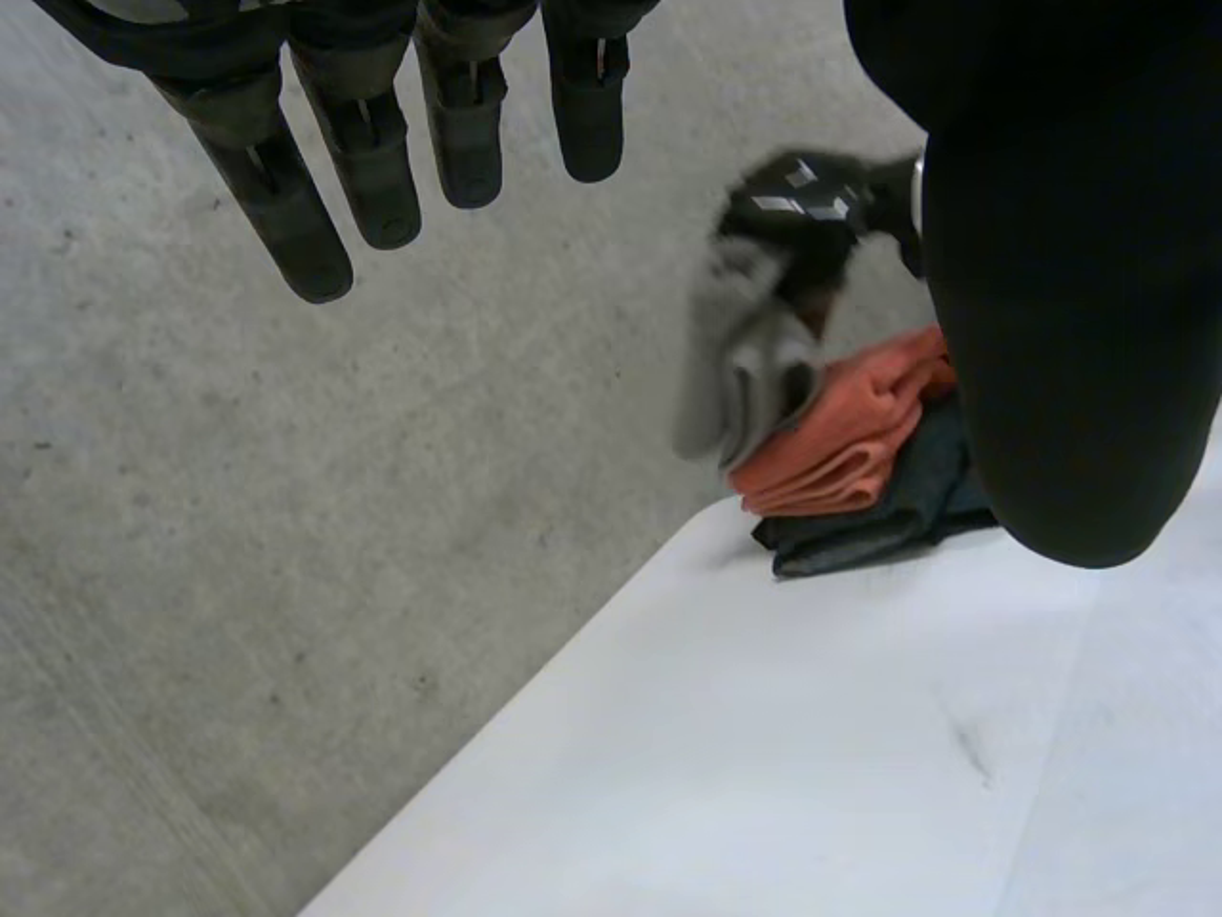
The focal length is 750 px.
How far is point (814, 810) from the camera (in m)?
0.383
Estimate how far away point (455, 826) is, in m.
0.589
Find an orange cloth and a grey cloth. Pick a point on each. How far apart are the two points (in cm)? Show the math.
Orange cloth: at (825, 467), depth ≈ 59.7 cm
Grey cloth: at (936, 501), depth ≈ 53.6 cm
Offset in the image plane ≈ 6.7 cm
Depth offset = 59.7 - 53.6 = 6.1 cm
Total distance = sqrt(offset in the image plane^2 + depth offset^2) = sqrt(6.7^2 + 6.1^2) = 9.1 cm
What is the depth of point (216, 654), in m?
0.623
